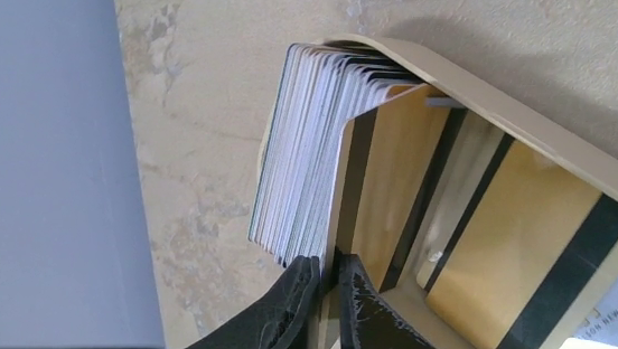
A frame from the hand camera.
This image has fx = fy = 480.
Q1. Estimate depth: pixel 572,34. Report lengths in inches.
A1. approx. 6.3in

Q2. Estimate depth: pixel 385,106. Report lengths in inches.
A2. approx. 5.4in

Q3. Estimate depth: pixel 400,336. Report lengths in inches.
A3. approx. 3.2in

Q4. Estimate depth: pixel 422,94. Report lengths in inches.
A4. approx. 5.8in

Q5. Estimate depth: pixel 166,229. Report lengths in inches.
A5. approx. 14.5in

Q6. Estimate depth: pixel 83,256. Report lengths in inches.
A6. approx. 15.7in

